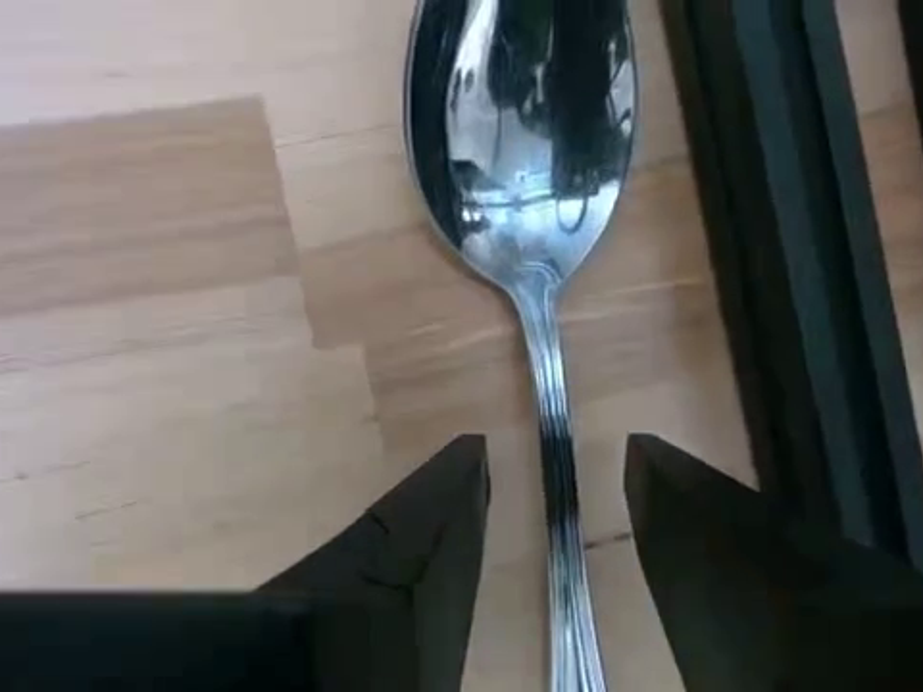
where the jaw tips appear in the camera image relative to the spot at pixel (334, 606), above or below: Above.
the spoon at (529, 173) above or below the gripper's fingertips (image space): Above.
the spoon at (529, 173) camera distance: 10.1 centimeters.
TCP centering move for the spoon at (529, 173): 0.5 centimeters left, then 4.7 centimeters up.
